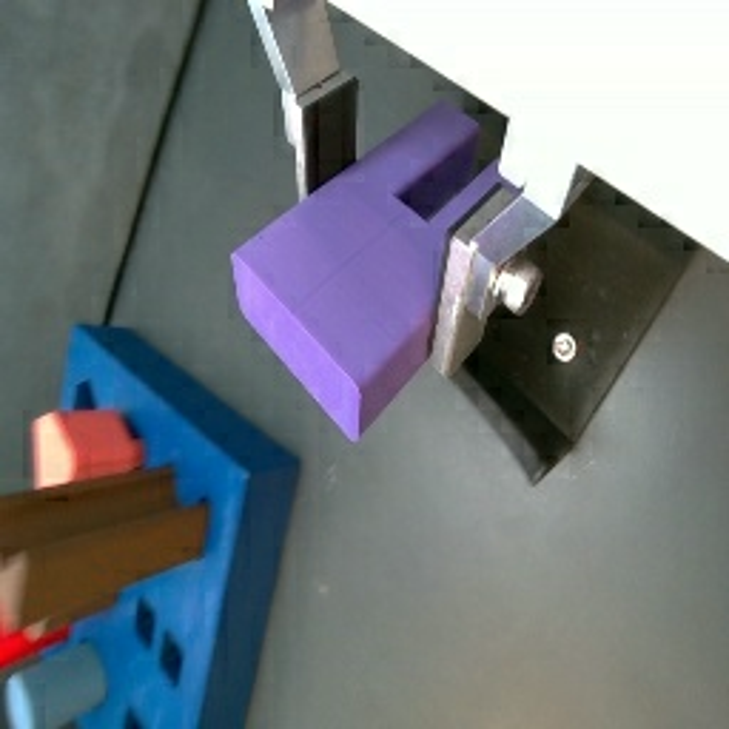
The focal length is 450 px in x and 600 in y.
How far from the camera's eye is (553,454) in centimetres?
16.8

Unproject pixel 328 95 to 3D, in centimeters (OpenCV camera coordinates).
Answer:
(-0.8, -6.4, 13.9)

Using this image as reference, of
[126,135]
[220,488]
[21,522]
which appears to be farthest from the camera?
[126,135]

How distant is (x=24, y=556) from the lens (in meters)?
0.197

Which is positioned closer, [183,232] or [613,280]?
[613,280]

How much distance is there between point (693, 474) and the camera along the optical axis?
0.607 ft

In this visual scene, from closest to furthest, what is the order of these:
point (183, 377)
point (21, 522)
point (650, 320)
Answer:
point (650, 320), point (21, 522), point (183, 377)

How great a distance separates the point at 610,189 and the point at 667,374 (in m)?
0.065

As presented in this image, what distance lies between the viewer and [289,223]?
0.142 meters

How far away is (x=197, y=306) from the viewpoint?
1.194 feet

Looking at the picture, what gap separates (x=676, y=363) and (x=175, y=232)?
361 millimetres

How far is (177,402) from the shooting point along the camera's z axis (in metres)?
0.313

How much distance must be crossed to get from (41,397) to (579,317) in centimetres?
48.8

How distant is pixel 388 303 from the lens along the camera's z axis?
5.07 inches

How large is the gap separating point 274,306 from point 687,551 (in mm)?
187

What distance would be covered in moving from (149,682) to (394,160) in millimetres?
310

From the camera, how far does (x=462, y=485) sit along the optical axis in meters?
0.240

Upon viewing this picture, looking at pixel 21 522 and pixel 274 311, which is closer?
pixel 274 311

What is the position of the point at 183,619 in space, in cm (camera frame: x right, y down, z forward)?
(-11.3, 12.4, 29.0)

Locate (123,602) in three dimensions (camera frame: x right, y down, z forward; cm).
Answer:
(-17.2, 13.1, 32.8)

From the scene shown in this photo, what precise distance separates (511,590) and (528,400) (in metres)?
0.076

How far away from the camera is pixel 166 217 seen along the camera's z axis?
388 mm

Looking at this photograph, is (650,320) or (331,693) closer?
(650,320)
